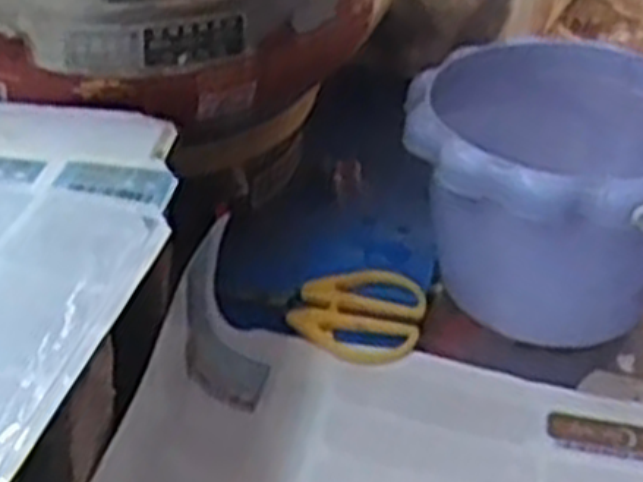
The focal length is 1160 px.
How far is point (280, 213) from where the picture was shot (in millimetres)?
661

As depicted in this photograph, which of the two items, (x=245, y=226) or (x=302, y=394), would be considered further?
(x=245, y=226)

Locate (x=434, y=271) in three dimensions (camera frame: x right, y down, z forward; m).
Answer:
(0.060, 0.016, 0.629)

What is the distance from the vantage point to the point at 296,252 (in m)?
0.65

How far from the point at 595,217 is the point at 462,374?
10.1cm

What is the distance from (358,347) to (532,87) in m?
0.17

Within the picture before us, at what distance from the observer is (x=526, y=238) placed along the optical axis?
54.2cm

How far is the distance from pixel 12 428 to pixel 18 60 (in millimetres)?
200

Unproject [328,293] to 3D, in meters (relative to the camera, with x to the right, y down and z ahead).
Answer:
(0.003, 0.027, 0.598)

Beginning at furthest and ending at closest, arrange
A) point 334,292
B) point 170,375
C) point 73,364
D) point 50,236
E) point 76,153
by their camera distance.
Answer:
1. point 334,292
2. point 170,375
3. point 76,153
4. point 50,236
5. point 73,364

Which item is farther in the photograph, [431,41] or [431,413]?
[431,41]

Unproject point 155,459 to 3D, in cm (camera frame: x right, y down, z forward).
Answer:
(-7.2, 9.4, 50.2)

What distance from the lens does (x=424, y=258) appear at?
2.085ft

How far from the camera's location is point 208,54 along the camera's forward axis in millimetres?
497

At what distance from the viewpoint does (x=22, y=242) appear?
419mm

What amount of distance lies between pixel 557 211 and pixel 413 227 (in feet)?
0.51

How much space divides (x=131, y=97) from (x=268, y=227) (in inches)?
6.33

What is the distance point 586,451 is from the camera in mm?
536

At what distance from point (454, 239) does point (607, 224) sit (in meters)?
0.09

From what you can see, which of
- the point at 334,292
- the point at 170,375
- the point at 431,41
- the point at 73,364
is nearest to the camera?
the point at 73,364

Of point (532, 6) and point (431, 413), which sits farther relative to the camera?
point (532, 6)

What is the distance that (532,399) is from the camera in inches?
21.92

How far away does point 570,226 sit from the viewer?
521 mm
